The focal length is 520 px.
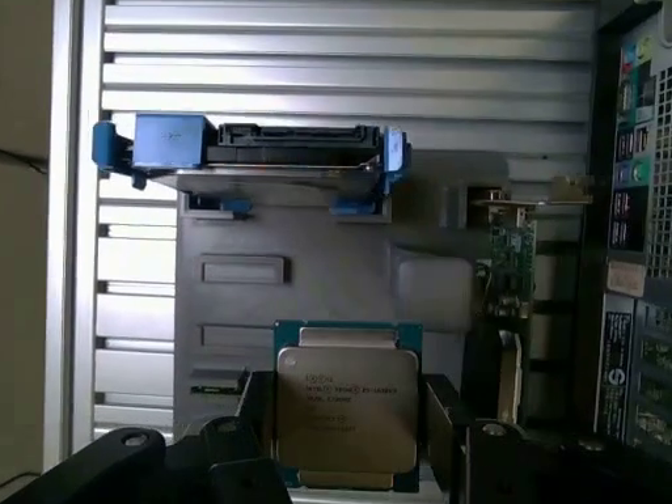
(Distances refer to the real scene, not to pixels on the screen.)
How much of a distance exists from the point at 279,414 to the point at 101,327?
9.91 inches

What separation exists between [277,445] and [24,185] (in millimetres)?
1283

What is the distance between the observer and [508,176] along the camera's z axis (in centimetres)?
34.0

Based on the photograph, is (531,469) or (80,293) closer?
(531,469)

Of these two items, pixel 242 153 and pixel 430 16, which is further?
pixel 430 16

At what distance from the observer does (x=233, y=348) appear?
12.93 inches

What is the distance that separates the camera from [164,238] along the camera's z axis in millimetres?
343

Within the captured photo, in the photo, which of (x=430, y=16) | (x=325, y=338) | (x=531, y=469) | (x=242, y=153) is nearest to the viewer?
(x=531, y=469)

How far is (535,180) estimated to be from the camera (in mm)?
341

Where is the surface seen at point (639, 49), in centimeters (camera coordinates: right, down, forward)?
(17.2, -11.5, 29.6)

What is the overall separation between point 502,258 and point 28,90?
1267 mm

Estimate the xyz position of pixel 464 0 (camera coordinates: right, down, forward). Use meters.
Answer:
(0.083, -0.163, 0.334)

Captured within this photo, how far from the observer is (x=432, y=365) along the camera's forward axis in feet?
1.103

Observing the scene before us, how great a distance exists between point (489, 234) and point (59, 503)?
27.0 cm

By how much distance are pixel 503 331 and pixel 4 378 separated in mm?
1311

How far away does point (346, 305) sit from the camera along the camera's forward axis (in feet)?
1.106

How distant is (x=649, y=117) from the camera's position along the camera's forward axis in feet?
0.936

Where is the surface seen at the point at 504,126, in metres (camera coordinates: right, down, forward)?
(0.110, -0.082, 0.339)

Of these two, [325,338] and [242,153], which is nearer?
[325,338]

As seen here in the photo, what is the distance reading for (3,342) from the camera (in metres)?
1.195

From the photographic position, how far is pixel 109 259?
34.3 centimetres

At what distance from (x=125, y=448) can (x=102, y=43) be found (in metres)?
0.326

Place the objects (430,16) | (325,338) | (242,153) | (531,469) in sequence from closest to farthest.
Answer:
(531,469)
(325,338)
(242,153)
(430,16)
